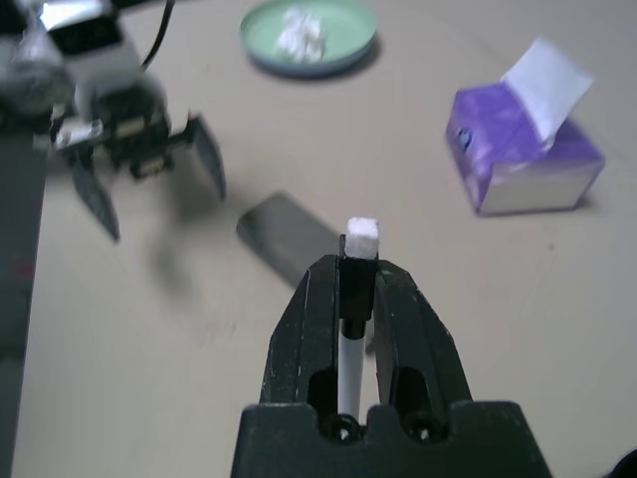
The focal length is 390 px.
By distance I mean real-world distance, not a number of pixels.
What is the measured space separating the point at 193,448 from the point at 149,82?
10.15 inches

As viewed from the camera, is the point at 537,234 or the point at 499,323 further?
the point at 537,234

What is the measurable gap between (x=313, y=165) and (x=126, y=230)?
0.189m

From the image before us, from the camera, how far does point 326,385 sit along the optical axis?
81 mm

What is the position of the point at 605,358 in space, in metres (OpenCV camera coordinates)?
(0.210, 0.087, 0.278)

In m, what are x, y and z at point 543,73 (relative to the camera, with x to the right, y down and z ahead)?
(0.203, -0.145, 0.341)

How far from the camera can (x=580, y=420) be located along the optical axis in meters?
0.254

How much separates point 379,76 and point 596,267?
1.101ft

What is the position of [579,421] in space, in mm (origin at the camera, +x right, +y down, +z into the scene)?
(174, 120, 253)

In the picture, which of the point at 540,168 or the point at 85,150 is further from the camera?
the point at 540,168

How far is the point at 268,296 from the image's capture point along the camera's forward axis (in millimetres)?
313

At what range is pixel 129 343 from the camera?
0.288 metres

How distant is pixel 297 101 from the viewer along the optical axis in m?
0.477

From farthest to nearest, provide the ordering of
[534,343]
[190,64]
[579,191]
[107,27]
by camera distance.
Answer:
[190,64] → [579,191] → [534,343] → [107,27]

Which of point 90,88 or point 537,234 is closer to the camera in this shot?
point 90,88

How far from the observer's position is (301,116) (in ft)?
1.505

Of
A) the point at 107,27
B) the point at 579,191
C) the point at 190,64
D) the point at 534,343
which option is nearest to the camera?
the point at 107,27

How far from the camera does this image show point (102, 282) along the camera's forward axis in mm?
321

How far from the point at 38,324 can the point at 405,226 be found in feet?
1.013

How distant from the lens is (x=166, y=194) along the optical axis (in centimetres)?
38.2

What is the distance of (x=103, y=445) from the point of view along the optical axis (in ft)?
0.807

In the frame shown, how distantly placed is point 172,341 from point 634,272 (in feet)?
1.231

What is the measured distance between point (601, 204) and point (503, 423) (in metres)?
0.396
